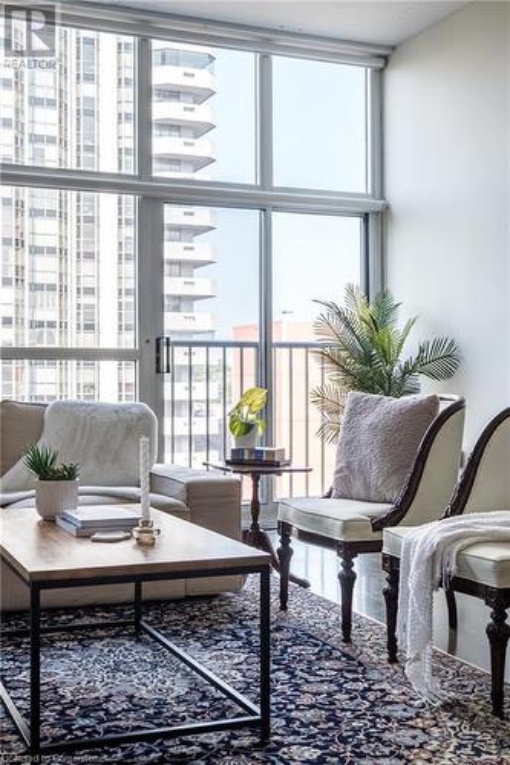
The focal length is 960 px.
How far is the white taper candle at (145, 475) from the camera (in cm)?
294.7
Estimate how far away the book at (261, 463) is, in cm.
451.6
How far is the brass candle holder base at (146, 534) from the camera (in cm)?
281.6
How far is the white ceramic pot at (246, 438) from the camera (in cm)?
466.4
